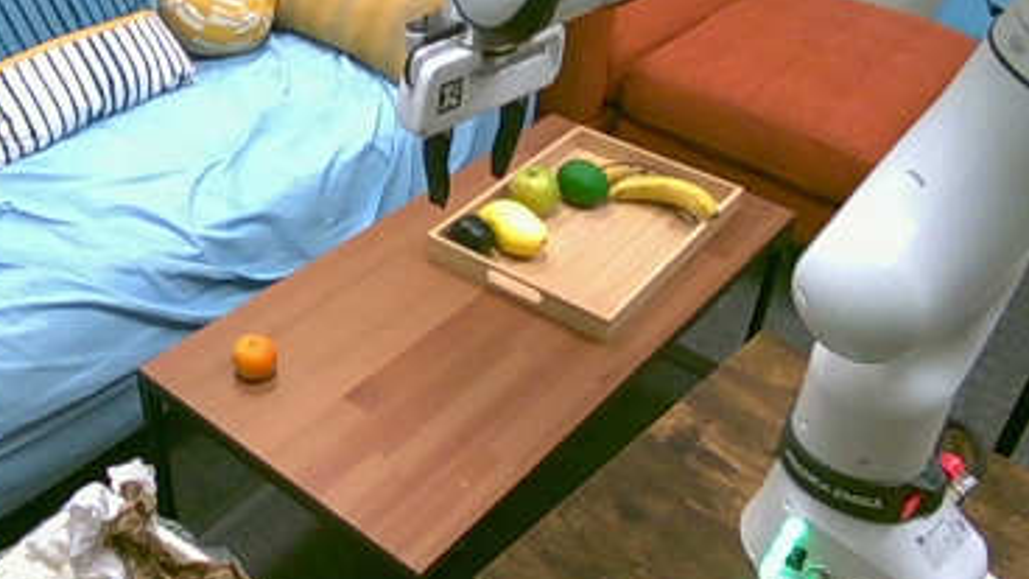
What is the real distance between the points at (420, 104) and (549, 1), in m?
0.19
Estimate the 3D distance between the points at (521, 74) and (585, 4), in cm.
18.7
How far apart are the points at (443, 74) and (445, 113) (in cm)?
4.3
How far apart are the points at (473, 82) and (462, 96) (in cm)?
1.7
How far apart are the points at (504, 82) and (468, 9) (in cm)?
20.3
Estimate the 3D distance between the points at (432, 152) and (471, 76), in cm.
8.6
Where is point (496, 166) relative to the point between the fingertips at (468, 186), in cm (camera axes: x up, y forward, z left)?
2.1, 1.8, -3.1
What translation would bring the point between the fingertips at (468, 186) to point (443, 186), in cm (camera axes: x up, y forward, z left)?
-0.2, -4.9, 3.0
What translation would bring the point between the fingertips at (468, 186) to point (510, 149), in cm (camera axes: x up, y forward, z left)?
3.8, 0.0, -4.3
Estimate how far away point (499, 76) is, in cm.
106.5
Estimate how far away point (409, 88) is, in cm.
101.2
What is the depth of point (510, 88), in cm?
108.5
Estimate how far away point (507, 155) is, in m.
1.15
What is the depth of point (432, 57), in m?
1.00
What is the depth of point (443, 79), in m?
1.01
